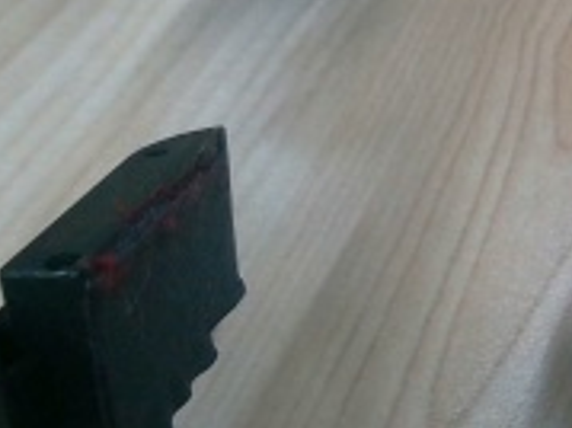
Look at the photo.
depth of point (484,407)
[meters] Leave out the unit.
0.11
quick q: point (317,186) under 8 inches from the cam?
yes
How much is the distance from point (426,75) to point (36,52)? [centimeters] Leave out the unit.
8
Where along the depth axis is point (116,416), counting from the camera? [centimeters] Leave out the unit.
7
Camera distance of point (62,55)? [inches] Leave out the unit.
6
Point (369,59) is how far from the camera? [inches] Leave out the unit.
6
